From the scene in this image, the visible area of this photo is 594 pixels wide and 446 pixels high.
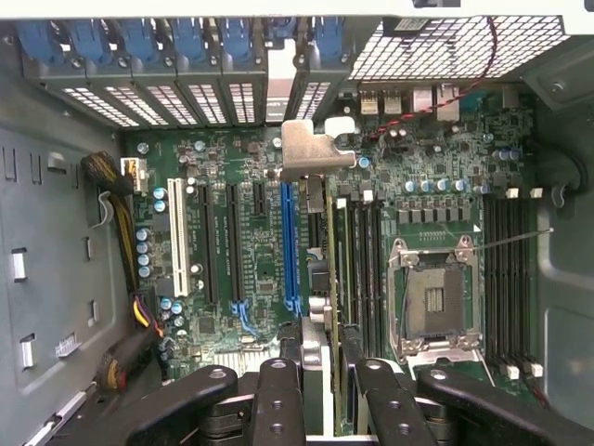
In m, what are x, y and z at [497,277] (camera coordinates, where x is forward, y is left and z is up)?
(0.298, -0.166, -0.041)

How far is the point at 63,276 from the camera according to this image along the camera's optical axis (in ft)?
0.62

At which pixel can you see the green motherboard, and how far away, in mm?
(233,231), 277 mm

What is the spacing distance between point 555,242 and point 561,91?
0.399 ft

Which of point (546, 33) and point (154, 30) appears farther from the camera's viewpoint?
point (546, 33)

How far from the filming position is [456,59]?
0.22m

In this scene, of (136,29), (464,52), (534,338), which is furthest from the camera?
(534,338)

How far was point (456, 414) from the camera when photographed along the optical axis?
95mm

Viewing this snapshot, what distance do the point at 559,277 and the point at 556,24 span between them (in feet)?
0.63

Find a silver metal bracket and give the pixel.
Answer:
[310,148]

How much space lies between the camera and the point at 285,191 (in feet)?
0.90

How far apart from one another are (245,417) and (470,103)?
0.28 metres

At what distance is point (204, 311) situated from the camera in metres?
0.28

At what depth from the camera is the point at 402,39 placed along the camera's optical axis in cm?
18.6

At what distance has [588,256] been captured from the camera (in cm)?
25.9

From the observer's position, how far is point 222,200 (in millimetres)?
277

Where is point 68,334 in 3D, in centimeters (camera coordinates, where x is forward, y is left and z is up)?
(18.9, 11.9, -5.6)

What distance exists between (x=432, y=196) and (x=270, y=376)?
232mm

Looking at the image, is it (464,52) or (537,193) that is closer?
(464,52)
